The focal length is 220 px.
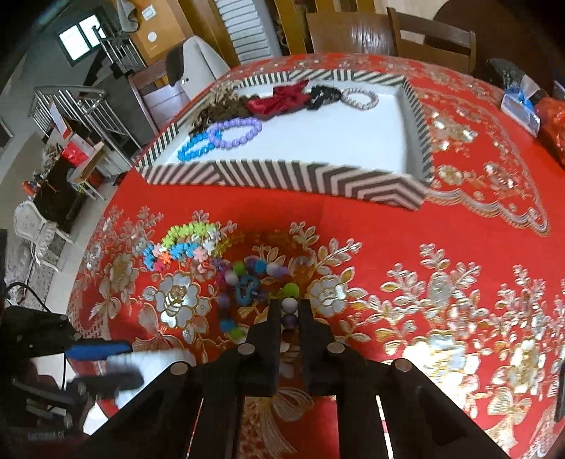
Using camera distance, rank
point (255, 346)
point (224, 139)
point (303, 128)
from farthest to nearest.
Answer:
point (224, 139) > point (303, 128) > point (255, 346)

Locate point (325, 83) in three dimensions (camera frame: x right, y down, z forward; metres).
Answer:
(0.062, -0.255, 0.255)

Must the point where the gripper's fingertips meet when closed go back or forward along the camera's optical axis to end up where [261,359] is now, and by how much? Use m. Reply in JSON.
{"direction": "back", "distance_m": 0.052}

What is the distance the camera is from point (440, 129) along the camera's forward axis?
19.0cm

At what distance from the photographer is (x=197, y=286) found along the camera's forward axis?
16.7 centimetres

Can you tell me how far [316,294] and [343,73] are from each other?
1.007 feet

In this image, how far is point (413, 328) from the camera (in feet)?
0.385

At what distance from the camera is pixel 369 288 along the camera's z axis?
5.39 inches

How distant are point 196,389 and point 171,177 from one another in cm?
23.0

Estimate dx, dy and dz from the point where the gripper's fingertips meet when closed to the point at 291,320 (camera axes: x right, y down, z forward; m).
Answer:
(0.003, 0.004, -0.009)

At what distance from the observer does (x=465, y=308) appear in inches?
4.37

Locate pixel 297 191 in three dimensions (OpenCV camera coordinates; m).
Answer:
(0.011, -0.051, 0.185)

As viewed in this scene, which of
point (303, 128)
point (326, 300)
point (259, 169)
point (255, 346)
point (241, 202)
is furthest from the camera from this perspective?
point (303, 128)

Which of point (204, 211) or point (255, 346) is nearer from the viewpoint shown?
point (255, 346)

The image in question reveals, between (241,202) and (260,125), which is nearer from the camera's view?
(241,202)

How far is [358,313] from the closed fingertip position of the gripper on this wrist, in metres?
0.047

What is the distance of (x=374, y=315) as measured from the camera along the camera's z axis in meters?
0.128

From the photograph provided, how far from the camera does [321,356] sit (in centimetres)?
8.0

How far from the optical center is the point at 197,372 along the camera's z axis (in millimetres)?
67

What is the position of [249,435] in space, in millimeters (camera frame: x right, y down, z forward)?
(-24, 126, 108)

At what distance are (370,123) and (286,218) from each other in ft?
0.527

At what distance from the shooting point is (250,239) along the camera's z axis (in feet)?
0.573

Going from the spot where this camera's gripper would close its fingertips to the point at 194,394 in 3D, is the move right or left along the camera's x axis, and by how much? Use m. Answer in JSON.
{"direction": "left", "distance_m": 0.034}

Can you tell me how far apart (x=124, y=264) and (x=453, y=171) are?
1.216 ft

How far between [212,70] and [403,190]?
891mm

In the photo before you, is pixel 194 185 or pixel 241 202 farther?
pixel 194 185

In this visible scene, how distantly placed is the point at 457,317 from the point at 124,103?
308.8 centimetres
